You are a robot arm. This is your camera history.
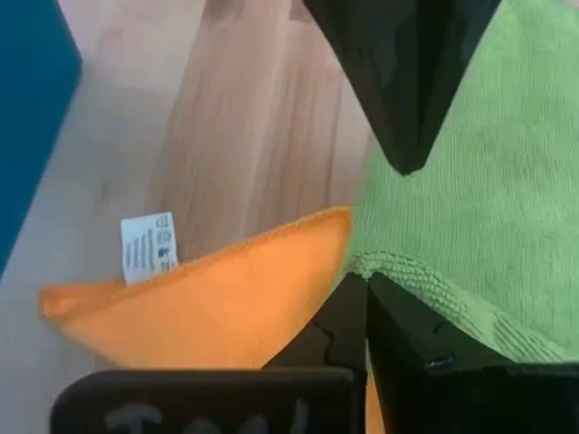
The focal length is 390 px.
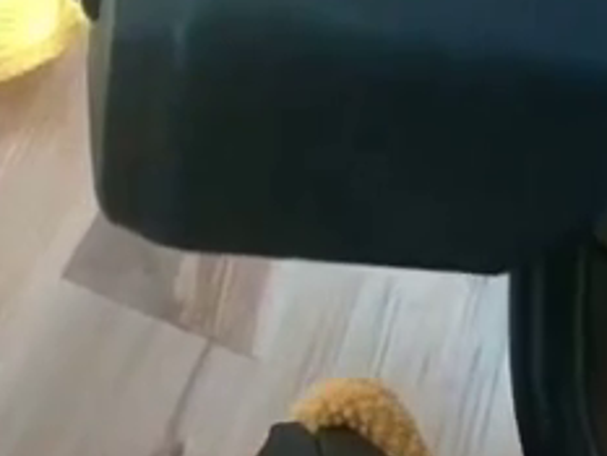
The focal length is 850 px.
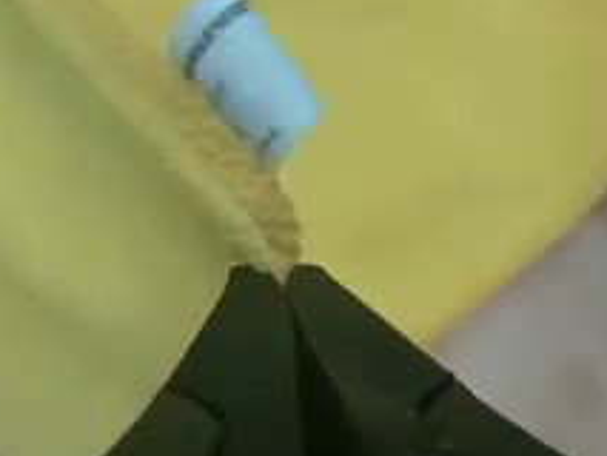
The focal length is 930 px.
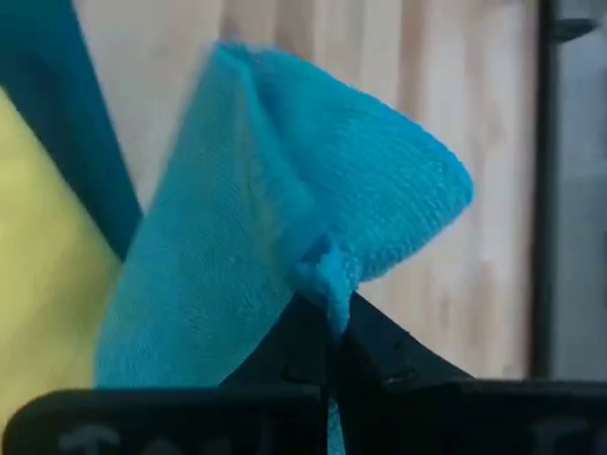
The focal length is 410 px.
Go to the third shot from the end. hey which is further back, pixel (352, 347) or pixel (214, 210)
pixel (352, 347)
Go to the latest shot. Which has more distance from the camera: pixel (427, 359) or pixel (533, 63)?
pixel (533, 63)
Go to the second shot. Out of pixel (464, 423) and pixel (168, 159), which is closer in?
pixel (168, 159)
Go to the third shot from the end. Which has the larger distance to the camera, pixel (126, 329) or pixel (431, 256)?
pixel (126, 329)
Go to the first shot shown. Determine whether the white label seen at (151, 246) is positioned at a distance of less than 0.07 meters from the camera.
no
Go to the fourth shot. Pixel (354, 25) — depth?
approximately 0.358 meters
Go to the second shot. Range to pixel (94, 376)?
approximately 0.151 meters
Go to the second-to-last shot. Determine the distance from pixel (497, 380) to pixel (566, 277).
approximately 0.033 meters
